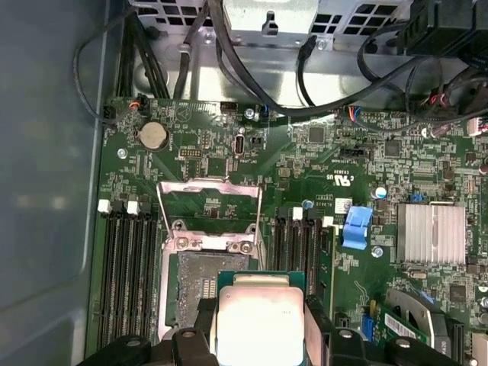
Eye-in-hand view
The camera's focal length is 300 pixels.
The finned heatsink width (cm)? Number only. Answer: 4.6
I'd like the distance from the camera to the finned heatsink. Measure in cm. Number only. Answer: 21.4
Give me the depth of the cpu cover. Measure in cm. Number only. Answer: 22.6
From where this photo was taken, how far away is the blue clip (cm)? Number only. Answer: 22.1
